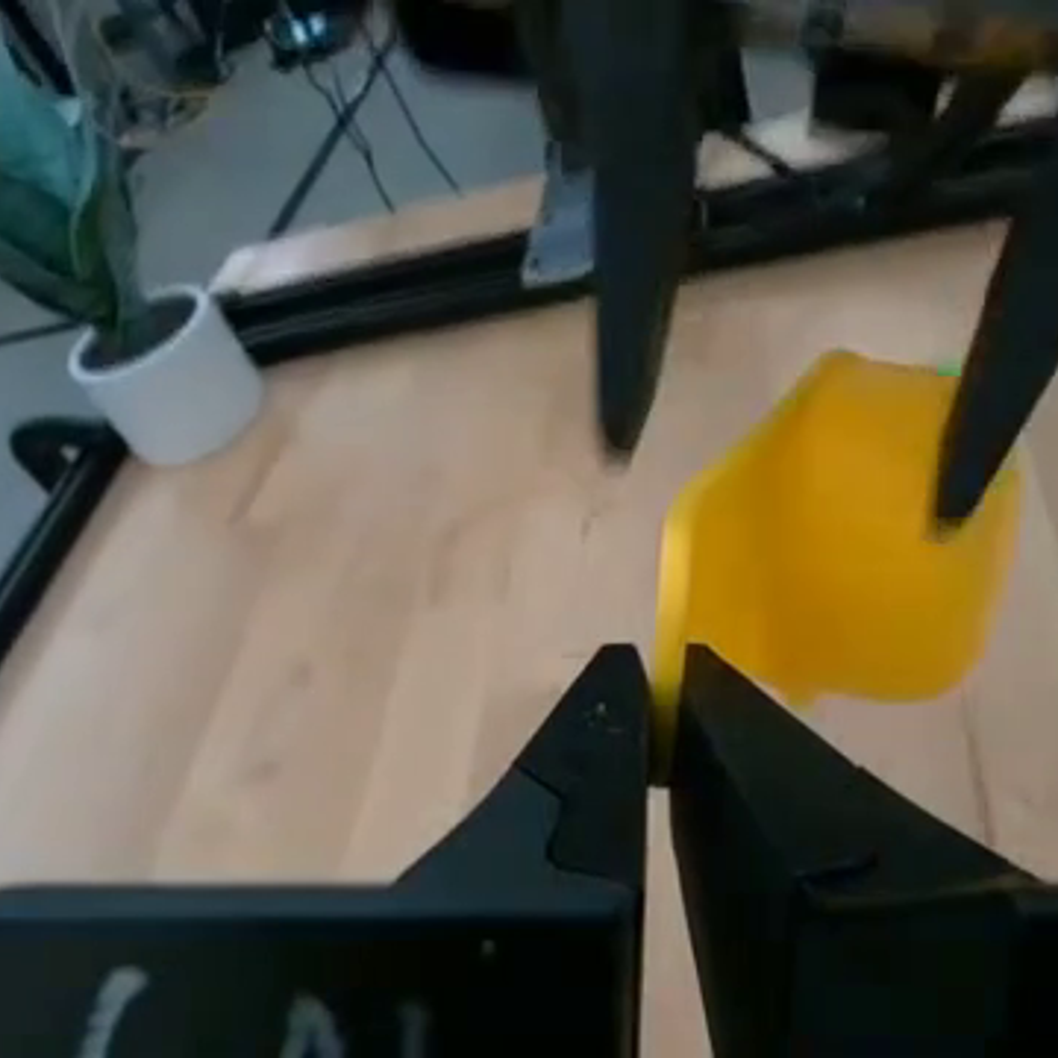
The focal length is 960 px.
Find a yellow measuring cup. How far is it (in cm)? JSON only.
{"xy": [818, 586], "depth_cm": 15.7}
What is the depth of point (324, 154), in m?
3.42
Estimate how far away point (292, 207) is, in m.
3.19
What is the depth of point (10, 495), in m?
2.40
